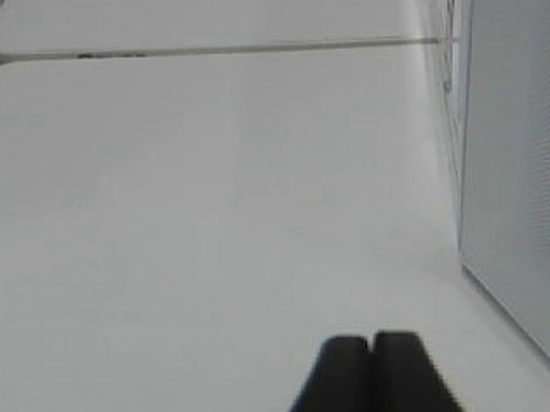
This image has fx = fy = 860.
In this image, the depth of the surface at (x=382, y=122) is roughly 58.8 centimetres.
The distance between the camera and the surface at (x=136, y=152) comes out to 59.5 centimetres.
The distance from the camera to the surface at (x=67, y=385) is 46.4 centimetres.
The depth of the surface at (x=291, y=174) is 56.0 centimetres.
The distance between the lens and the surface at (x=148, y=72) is 66.0 centimetres.
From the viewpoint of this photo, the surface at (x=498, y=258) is 43.4 centimetres away.
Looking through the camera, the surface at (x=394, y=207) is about 52.7 centimetres away.
